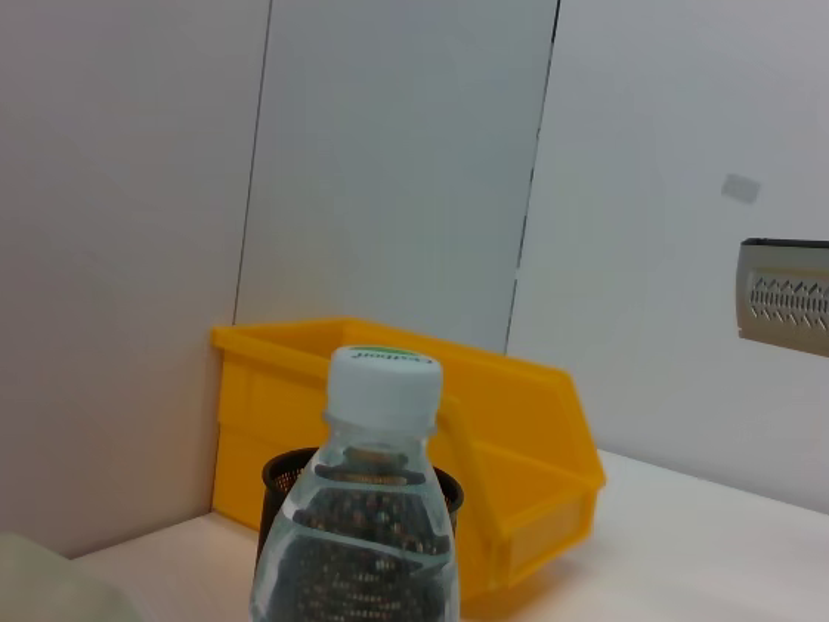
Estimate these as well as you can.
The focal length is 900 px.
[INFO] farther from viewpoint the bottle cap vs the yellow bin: the yellow bin
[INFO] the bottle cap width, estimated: 3 centimetres
